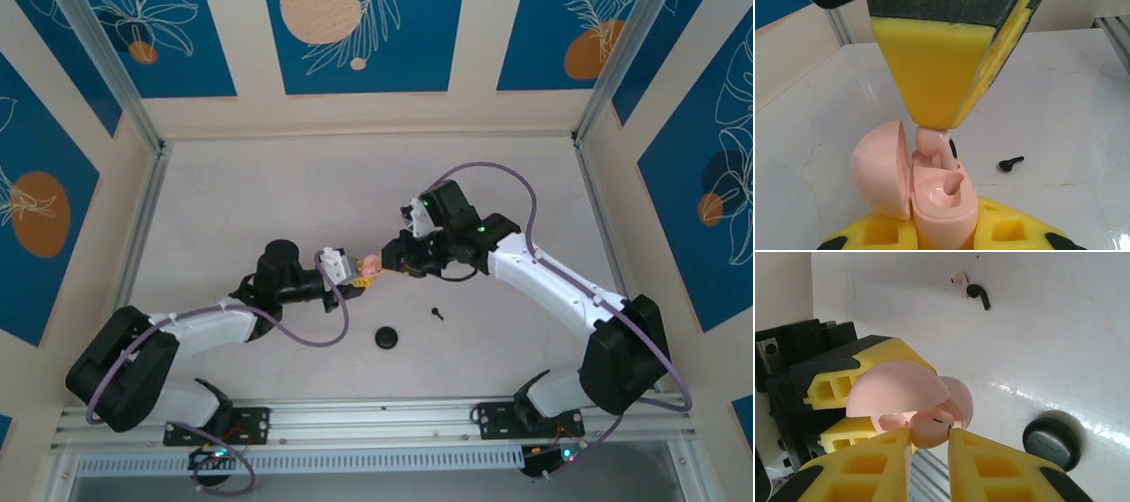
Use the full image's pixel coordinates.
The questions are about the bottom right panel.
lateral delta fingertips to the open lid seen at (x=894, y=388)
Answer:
1.3 cm left
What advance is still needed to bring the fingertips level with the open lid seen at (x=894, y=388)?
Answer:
0.6 cm
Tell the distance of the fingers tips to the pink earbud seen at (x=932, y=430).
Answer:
0.6 cm
